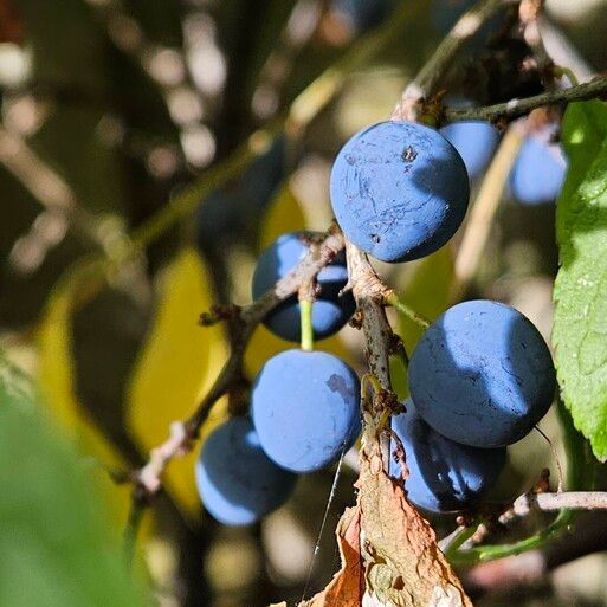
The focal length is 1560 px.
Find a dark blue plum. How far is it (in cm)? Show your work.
Position in the image: (482, 374)
Edge pixels: (441, 315), (523, 436)
Size in the image = sqrt((523 - 441)^2 + (436 - 315)^2) = 146 px
Physical size: about 1.2 cm
Depth = focal length * physical size / size in the image = 1560 * 1.2 / 146 = 12.8 cm
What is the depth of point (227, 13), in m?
0.258
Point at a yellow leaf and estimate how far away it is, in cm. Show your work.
Position in the image: (176, 369)
Edge pixels: (176, 502), (186, 249)
Size in the image = sqrt((186 - 176)^2 + (502 - 249)^2) = 253 px
Physical size: about 3.2 cm
Depth = focal length * physical size / size in the image = 1560 * 3.2 / 253 = 19.7 cm
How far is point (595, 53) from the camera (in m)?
0.214
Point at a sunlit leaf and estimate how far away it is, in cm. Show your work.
Position in the image: (66, 378)
Edge pixels: (57, 283), (121, 520)
Size in the image = sqrt((121 - 57)^2 + (520 - 283)^2) = 245 px
Physical size: about 3.1 cm
Depth = focal length * physical size / size in the image = 1560 * 3.1 / 245 = 19.7 cm
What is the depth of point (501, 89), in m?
0.161
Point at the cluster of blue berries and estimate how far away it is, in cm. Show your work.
Position in the image: (446, 366)
Edge pixels: (251, 522), (453, 149)
Size in the image = sqrt((453 - 251)^2 + (522 - 149)^2) = 424 px
Physical size: about 3.6 cm
Depth = focal length * physical size / size in the image = 1560 * 3.6 / 424 = 13.2 cm
